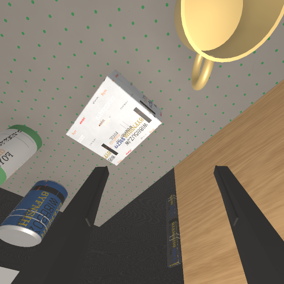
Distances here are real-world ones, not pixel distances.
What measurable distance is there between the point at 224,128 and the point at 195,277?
0.66m

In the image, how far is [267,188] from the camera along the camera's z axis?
471 millimetres

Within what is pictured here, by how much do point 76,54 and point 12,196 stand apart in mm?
2311

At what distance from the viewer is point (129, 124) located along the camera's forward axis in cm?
23.3

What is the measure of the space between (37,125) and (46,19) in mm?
167

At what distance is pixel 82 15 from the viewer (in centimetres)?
20.6

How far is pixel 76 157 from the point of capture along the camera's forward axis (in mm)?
341

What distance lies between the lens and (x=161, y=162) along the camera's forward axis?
1.070 feet

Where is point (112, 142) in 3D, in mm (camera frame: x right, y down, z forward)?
(-44, 0, 255)

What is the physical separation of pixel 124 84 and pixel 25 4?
0.14 m

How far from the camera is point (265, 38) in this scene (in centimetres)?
12.5

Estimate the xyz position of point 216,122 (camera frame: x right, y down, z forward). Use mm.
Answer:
(129, -34, 262)

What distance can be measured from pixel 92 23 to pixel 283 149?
0.64 metres

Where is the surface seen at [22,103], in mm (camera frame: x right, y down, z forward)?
(-192, -62, 286)

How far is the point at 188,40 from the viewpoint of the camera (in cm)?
13.4

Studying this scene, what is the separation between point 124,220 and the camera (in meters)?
2.06

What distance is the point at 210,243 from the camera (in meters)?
0.54
